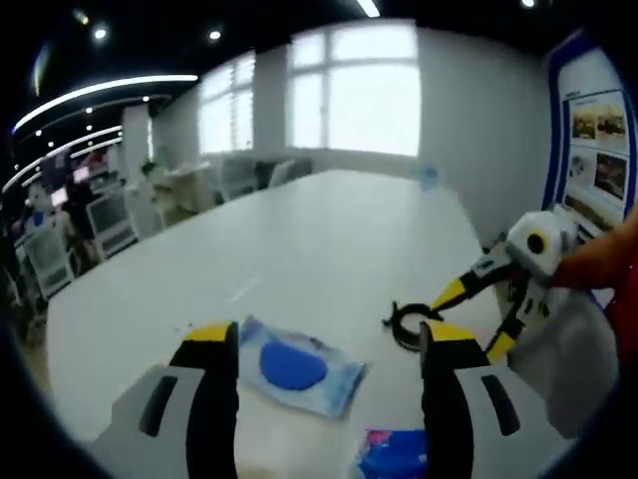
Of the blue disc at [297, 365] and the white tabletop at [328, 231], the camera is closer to the blue disc.
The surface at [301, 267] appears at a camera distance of 20.9 in.
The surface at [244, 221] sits 31.8 in from the camera.
